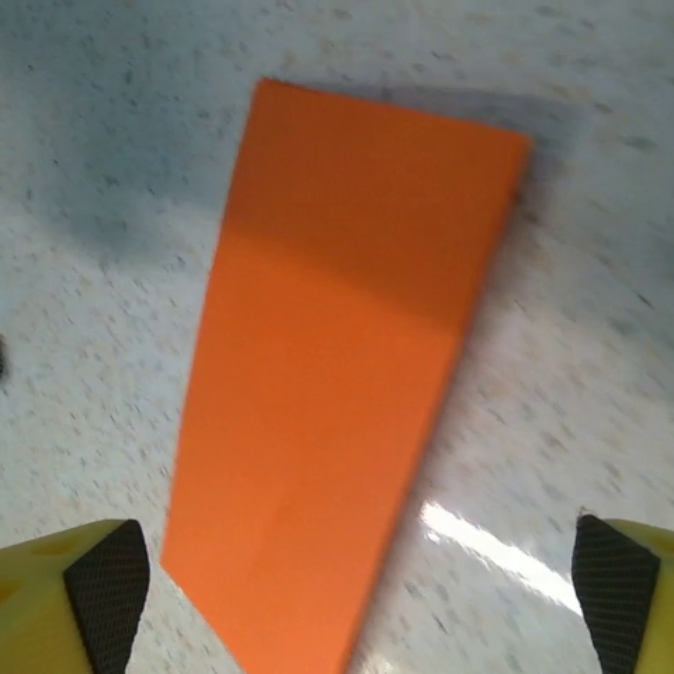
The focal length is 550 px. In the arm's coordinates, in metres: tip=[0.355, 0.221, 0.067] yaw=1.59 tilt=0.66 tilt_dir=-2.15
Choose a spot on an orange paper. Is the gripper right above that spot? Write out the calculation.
Orange paper: at (368, 209)
Spot straight below the gripper: (484, 455)
Offset right in the picture ≈ -0.033 m
Offset up in the picture ≈ 0.065 m
Picture right, in the arm's axes = (cos(yaw), sin(yaw)) = (cos(1.59), sin(1.59)) = (-0.019, 1.000)
Picture up, in the arm's axes = (-sin(yaw), cos(yaw)) = (-1.000, -0.019)
Move = offset right × picture right + offset up × picture up = -0.033 × (-0.019, 1.000) + 0.065 × (-1.000, -0.019) = (-0.064, -0.034) m
Target = tip + move = (0.355, 0.221) + (-0.064, -0.034) = (0.291, 0.187) m
Length of the move = √((-0.064)² + (-0.034)²) = 0.072 m
Lined up (within 0.02 m)? 0.072 ≥ 0.02, so no
